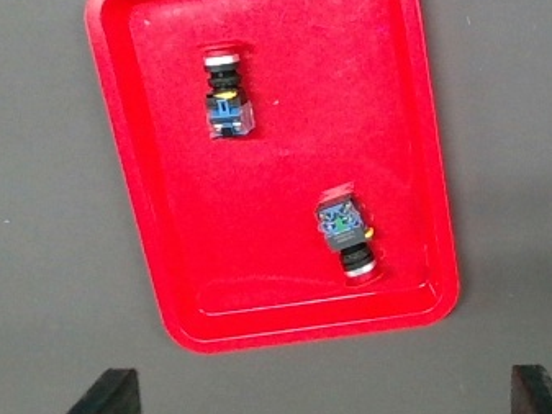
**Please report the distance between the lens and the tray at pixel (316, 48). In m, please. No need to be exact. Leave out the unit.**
0.52

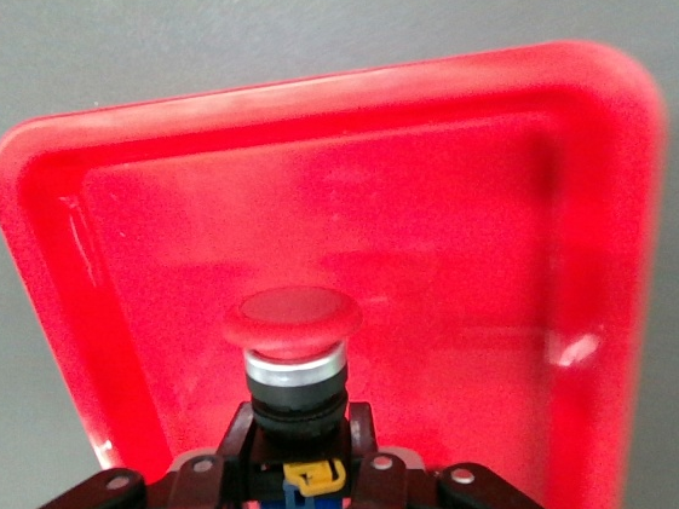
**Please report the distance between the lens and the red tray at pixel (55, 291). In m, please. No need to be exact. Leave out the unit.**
0.22

